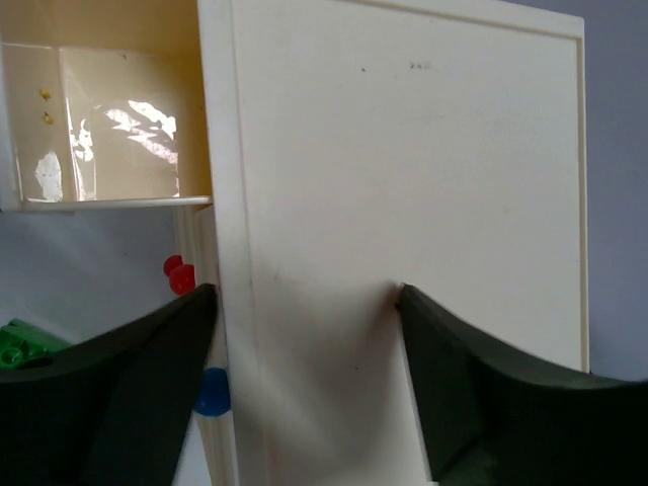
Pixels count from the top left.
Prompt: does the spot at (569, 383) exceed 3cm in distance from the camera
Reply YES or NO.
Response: YES

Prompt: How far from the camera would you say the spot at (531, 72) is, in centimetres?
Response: 16.3cm or so.

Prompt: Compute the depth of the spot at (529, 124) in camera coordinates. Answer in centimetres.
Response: 16.5cm.

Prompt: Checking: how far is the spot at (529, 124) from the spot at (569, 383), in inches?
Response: About 5.3in, straight-line.

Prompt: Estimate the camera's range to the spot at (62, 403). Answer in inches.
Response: 2.4in from the camera.

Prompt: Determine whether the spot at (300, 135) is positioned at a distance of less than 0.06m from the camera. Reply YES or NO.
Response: NO

